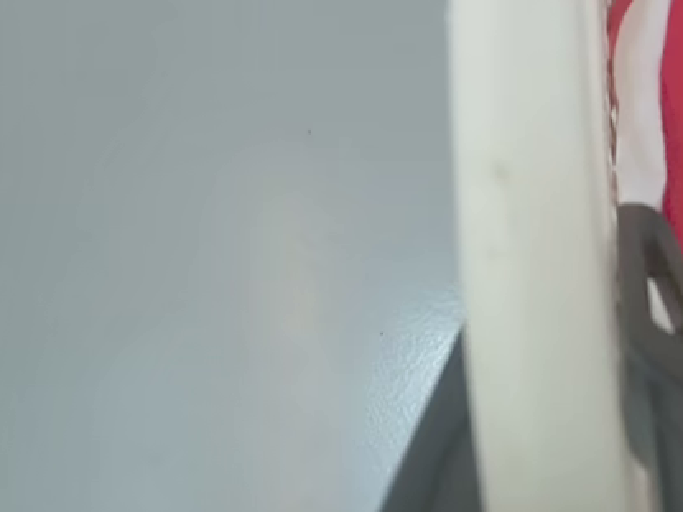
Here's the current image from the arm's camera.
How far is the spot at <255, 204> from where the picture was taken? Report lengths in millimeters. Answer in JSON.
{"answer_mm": 264}

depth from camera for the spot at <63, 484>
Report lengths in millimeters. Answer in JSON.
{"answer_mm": 276}

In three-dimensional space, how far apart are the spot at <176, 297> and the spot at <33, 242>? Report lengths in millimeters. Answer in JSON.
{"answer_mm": 47}

